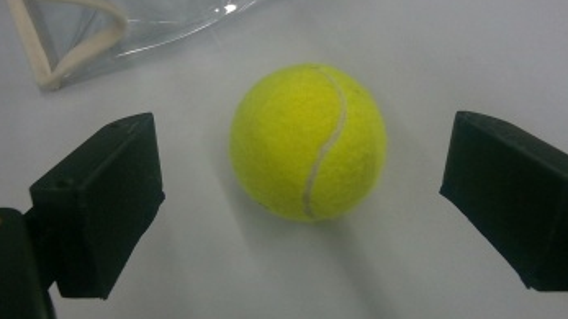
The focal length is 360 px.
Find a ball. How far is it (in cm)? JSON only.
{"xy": [308, 141], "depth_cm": 12.9}
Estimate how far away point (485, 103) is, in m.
0.196
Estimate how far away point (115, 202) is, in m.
0.077
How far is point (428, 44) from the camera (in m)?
0.216
